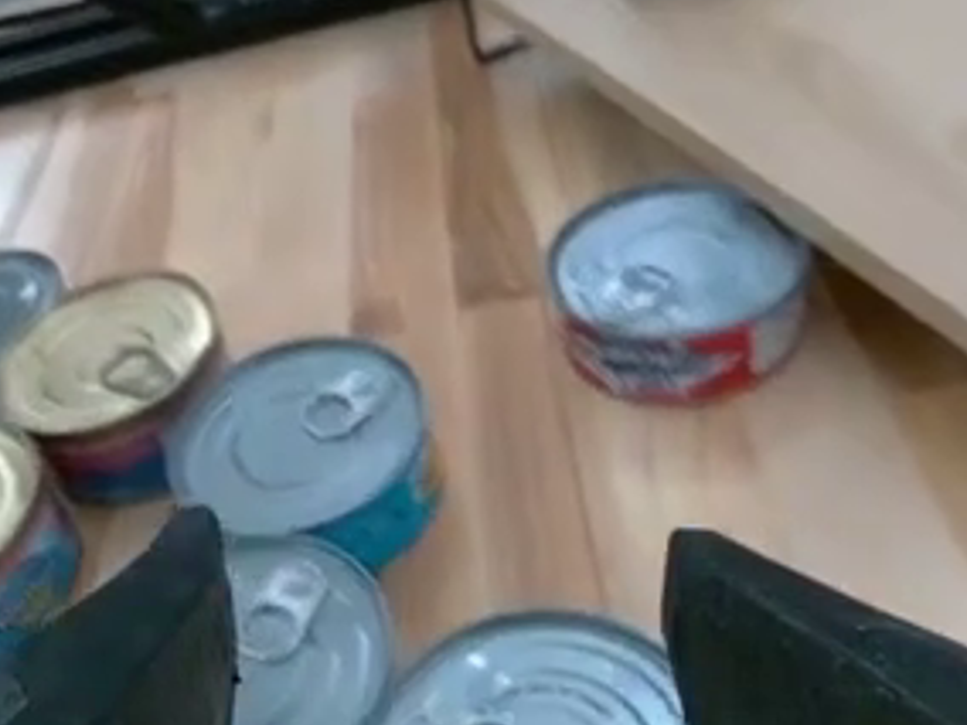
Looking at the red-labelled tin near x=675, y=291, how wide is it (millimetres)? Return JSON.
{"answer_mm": 80}
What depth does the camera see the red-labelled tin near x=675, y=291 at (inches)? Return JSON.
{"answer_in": 14.3}
